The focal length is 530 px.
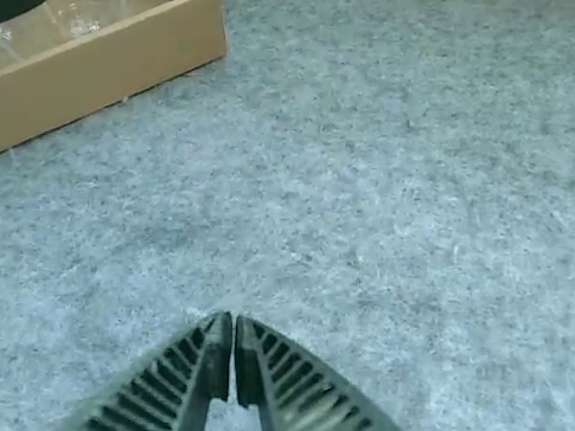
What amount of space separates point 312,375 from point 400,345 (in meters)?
0.100

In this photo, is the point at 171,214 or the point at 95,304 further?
the point at 171,214

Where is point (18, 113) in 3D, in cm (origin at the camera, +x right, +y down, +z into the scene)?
(-12.7, -4.8, 24.9)

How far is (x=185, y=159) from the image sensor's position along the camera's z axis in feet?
0.826

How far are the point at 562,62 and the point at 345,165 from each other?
0.431 ft

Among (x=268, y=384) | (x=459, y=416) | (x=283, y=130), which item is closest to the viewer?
(x=268, y=384)

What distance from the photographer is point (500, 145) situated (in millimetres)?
247

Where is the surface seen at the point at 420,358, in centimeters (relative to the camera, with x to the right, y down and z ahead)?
(4.7, 5.0, 18.9)

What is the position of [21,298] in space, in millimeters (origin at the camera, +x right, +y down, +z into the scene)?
(-106, 33, 211)

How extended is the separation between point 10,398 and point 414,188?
17.8 cm

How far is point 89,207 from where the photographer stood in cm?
23.7

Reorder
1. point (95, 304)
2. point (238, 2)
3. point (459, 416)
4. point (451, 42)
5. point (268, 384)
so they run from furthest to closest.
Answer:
point (238, 2) > point (451, 42) > point (95, 304) > point (459, 416) > point (268, 384)

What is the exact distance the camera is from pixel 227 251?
0.220 meters

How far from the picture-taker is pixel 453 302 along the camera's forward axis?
0.661ft

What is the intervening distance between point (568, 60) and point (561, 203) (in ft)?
0.314

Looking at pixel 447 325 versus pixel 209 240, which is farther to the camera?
pixel 209 240

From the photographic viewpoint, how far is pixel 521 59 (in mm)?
282

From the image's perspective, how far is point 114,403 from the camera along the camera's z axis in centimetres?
9.0

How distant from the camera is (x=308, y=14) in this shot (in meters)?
0.317

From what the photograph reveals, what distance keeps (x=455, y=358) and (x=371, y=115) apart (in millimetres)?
126

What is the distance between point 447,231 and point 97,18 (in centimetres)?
24.2

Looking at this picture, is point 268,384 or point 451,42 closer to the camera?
point 268,384

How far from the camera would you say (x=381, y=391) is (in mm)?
183
